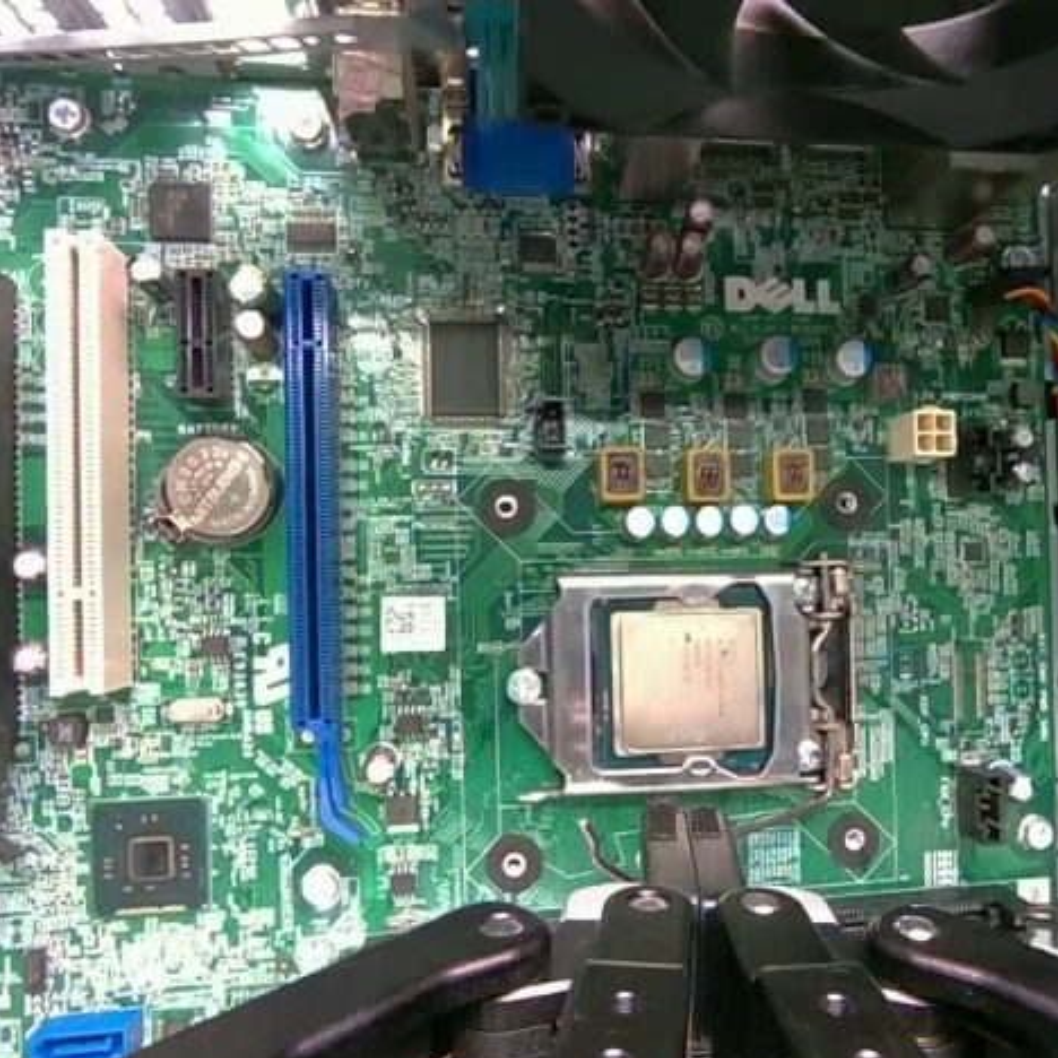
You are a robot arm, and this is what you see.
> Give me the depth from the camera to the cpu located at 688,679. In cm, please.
18.8 cm
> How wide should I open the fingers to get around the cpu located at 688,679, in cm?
3.2 cm
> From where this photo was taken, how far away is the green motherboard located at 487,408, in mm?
187 mm
